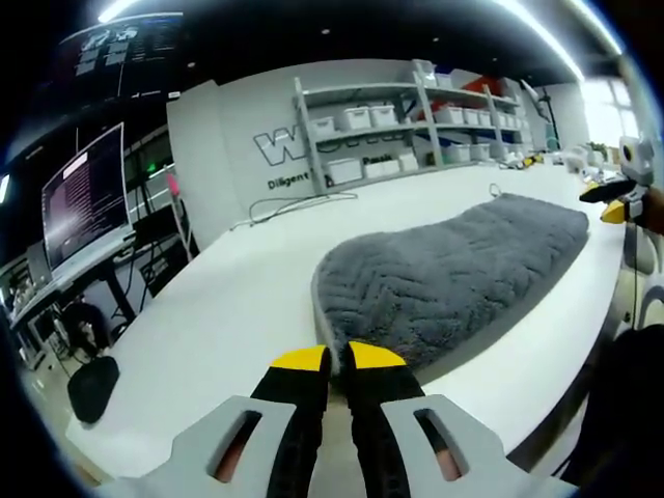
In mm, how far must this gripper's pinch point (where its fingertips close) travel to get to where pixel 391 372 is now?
53

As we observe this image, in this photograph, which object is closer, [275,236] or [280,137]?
[275,236]

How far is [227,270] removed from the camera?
37.9cm

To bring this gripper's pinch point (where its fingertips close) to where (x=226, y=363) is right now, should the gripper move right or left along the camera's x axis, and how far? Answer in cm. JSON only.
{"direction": "left", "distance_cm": 8.9}

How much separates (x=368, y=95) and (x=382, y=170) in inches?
40.81

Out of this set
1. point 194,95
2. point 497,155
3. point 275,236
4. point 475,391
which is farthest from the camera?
point 497,155

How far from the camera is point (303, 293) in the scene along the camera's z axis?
9.50 inches

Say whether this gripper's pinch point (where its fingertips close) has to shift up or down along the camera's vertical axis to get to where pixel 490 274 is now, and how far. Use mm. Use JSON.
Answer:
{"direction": "up", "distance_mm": 30}

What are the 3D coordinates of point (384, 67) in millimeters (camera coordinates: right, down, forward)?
(740, -2761, 2505)

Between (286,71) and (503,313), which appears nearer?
(503,313)

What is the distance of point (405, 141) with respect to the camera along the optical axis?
2874mm

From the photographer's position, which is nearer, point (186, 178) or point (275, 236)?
point (275, 236)

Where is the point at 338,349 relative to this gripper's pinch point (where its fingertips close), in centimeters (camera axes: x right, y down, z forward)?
(0.4, 0.6, -0.9)

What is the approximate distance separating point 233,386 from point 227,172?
2.632m

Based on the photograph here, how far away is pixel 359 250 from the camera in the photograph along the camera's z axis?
209 millimetres

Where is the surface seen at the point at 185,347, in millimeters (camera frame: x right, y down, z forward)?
(-158, 104, 176)

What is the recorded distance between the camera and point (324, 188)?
224.9 cm

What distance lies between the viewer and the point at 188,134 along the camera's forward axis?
1.961 meters

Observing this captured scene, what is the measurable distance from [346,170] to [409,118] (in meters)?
1.159

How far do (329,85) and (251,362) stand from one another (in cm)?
325.3

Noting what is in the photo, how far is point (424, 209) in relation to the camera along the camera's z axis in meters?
0.460

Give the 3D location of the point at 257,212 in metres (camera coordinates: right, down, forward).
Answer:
(-0.990, -0.457, 2.663)

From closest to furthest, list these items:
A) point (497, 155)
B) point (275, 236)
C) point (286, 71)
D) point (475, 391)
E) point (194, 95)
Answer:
point (475, 391) < point (275, 236) < point (194, 95) < point (286, 71) < point (497, 155)

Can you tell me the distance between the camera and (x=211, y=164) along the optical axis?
2166 millimetres

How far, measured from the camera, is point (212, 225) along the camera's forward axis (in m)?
2.350

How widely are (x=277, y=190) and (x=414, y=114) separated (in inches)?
89.79

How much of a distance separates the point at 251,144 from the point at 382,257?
278.3cm
